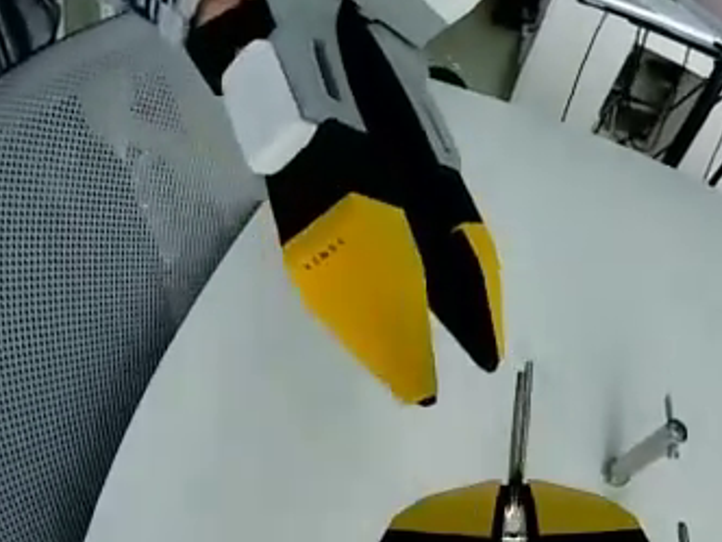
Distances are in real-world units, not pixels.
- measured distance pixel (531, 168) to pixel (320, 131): 36.4 cm.
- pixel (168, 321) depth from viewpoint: 28.2 cm.
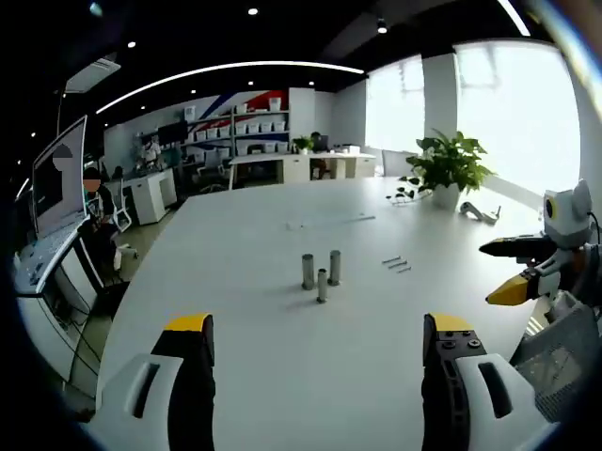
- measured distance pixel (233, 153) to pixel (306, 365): 534.1 cm.
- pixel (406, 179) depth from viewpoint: 83.1 cm.
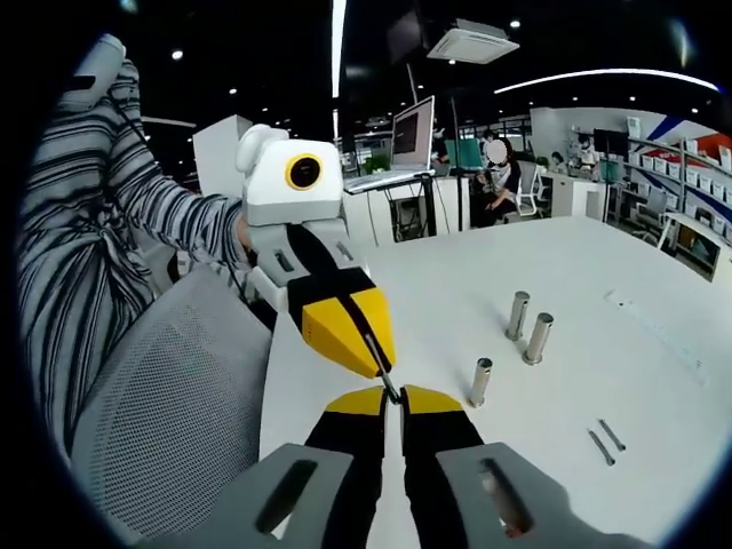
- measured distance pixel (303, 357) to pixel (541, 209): 390.5 cm.
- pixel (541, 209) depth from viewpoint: 300.7 cm.
